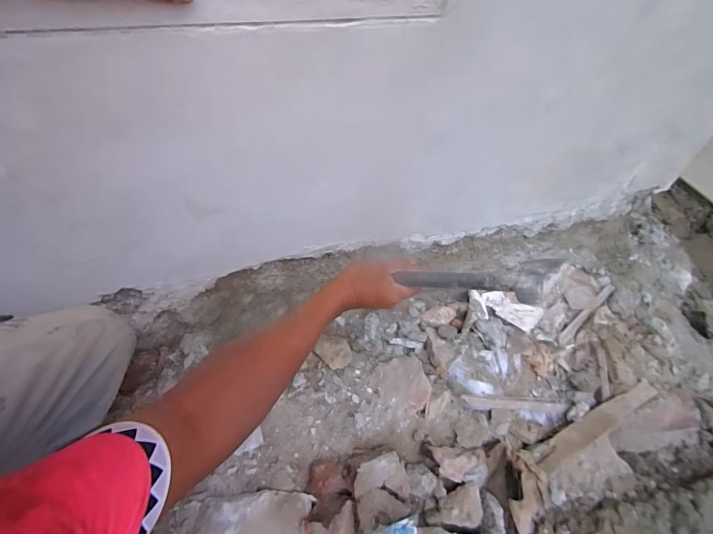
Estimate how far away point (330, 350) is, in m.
0.709
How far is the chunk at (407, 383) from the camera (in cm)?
68.5
